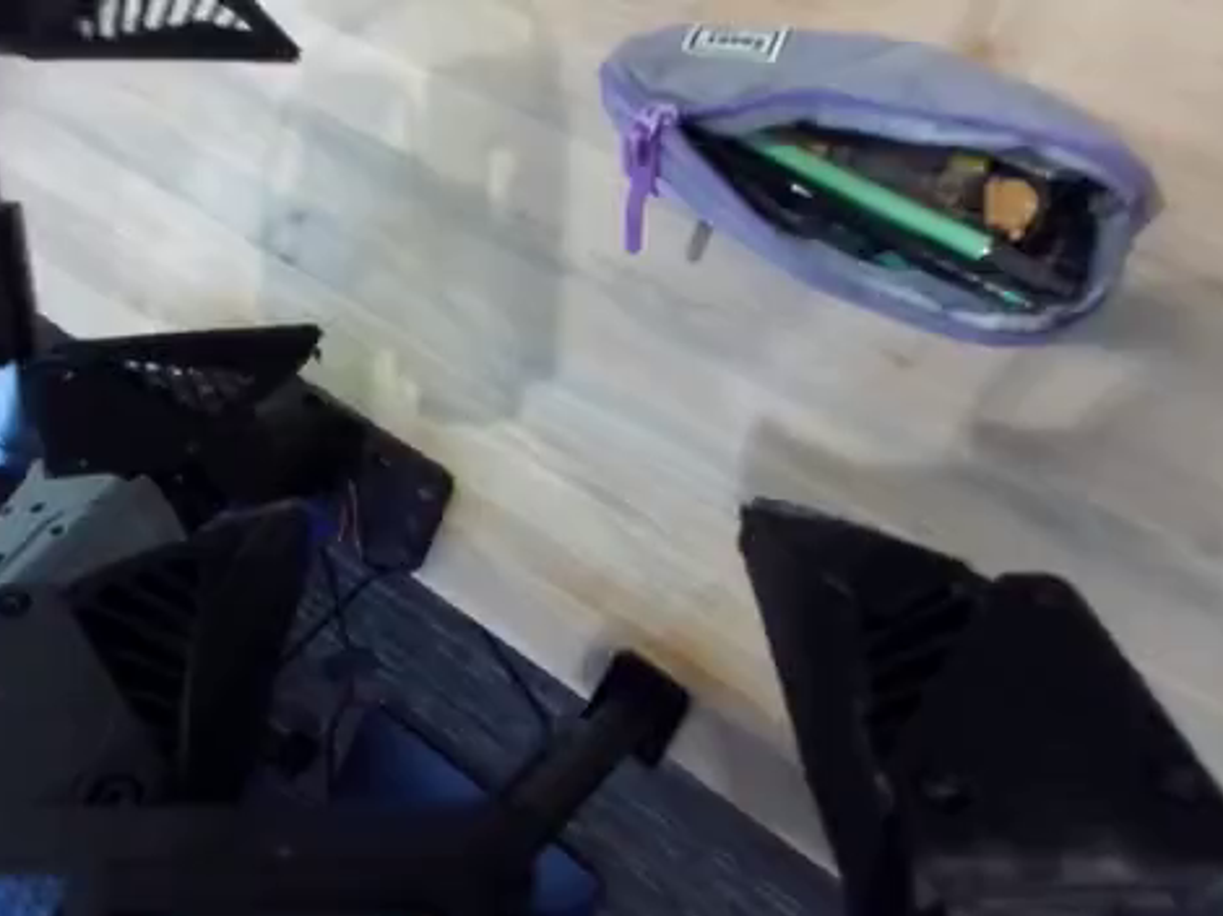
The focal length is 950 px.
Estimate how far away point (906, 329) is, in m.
0.417
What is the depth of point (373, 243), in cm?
54.7
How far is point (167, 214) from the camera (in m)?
0.621
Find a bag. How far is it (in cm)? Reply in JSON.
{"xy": [727, 100], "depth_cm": 35.6}
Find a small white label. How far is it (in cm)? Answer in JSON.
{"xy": [709, 40], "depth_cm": 38.4}
